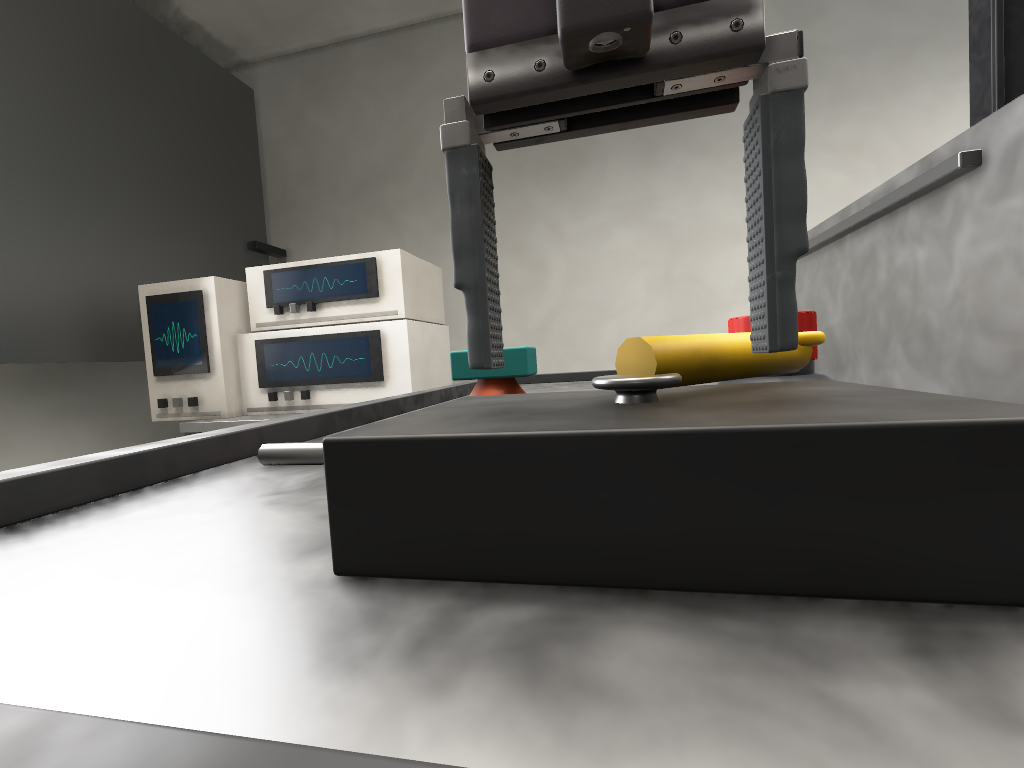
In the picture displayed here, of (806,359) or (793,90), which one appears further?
(806,359)

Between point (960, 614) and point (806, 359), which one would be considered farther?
point (806, 359)

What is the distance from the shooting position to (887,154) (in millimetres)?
2439

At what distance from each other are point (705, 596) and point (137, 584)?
196 mm

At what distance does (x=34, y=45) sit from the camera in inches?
75.59

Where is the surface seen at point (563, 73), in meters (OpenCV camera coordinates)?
(0.020, -0.120, 0.180)

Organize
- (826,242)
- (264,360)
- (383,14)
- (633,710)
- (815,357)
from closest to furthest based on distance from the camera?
1. (633,710)
2. (815,357)
3. (826,242)
4. (264,360)
5. (383,14)

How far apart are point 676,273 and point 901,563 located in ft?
9.187

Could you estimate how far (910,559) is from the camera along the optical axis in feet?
0.409

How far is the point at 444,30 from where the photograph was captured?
9.539 feet

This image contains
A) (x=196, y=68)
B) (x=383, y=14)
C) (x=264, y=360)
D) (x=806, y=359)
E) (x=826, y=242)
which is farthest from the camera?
(x=383, y=14)

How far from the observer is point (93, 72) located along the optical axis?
2.138 m

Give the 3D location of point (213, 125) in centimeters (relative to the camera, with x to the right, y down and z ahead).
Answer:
(-178.0, -154.2, 277.8)

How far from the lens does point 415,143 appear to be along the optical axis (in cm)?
299.6

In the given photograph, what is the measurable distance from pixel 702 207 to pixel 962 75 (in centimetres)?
134.2

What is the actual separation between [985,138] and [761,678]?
556 mm

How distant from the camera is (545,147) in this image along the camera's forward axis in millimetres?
2819

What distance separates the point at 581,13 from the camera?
15.7 centimetres

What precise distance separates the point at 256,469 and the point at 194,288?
2028mm

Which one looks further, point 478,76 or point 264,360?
point 264,360

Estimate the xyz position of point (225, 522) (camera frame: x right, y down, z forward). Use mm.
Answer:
(-145, 70, 235)

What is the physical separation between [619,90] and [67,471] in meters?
0.368

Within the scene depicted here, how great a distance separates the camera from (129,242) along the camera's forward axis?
225.8 centimetres
